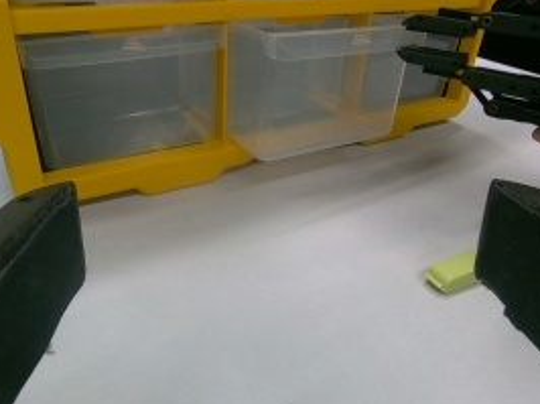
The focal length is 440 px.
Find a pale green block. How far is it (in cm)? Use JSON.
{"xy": [451, 279], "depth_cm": 21.8}
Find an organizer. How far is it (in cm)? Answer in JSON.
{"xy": [177, 51], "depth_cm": 25.6}
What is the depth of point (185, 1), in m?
0.256
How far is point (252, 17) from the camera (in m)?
0.276
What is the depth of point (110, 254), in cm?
23.8
